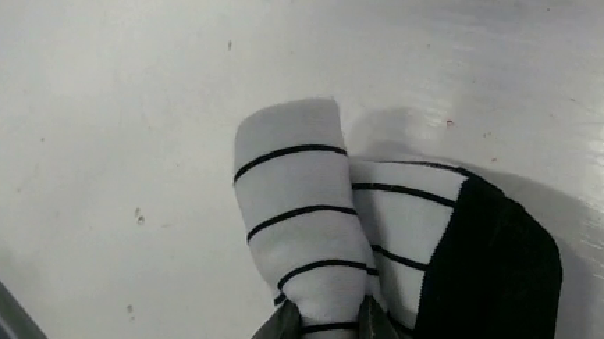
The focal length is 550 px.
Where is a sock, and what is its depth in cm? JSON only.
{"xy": [308, 243], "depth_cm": 13.7}
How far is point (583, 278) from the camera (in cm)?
12.5
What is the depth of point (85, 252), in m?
0.267
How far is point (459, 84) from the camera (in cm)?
14.9
